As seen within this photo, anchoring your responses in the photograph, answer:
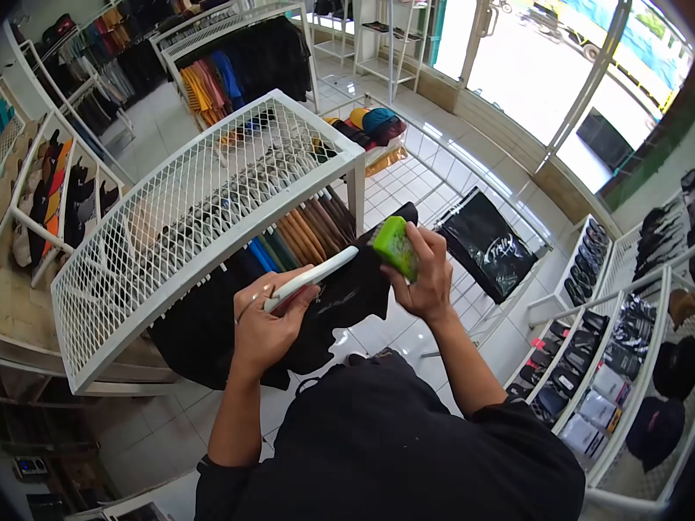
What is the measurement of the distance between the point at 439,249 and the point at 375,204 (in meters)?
0.905

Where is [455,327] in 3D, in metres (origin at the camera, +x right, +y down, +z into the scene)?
(0.164, 0.101, 0.372)

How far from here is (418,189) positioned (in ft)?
4.046

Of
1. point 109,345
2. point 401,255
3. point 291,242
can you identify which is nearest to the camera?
point 401,255

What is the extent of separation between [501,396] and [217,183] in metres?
0.701

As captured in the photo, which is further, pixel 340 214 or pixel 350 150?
pixel 340 214

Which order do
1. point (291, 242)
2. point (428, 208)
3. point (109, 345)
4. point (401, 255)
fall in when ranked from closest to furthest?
1. point (401, 255)
2. point (109, 345)
3. point (291, 242)
4. point (428, 208)

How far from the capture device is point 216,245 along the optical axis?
46.9 cm

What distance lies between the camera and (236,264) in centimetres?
67.2

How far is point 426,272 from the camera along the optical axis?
0.322m

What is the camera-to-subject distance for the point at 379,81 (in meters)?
2.352

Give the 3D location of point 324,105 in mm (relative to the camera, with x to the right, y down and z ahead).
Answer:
(-208, -1435, 2168)

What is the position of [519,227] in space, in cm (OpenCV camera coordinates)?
(75.8, -14.5, 99.5)

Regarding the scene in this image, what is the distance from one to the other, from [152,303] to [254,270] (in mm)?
301

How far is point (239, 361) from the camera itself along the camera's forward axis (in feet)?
0.917

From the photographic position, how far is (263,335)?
0.277m

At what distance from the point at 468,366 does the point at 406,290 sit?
157 millimetres

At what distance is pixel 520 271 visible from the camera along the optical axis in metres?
0.950

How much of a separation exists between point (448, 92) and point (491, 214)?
59.51 inches

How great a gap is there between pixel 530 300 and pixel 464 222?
0.911 metres

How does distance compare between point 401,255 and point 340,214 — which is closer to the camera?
point 401,255

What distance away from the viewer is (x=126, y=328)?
410 mm
